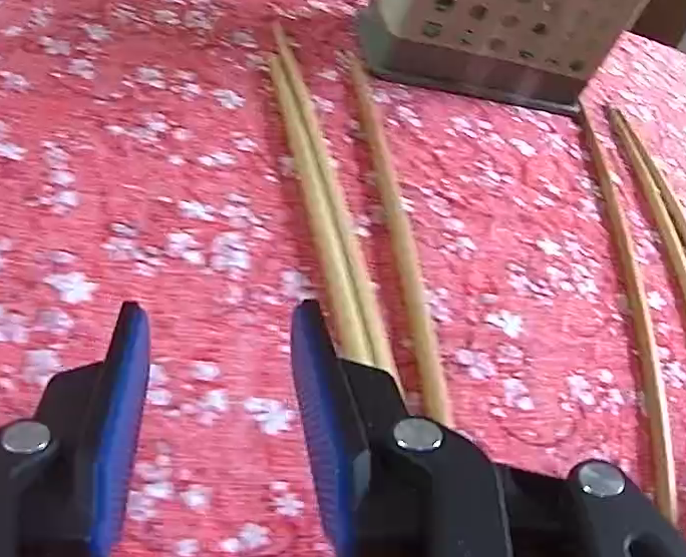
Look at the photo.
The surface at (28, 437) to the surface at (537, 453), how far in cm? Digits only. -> 16
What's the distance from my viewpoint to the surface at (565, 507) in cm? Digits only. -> 8
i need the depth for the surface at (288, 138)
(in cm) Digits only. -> 23
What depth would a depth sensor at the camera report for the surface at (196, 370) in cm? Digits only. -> 17
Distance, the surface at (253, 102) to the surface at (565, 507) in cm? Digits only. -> 20
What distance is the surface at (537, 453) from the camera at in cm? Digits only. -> 19
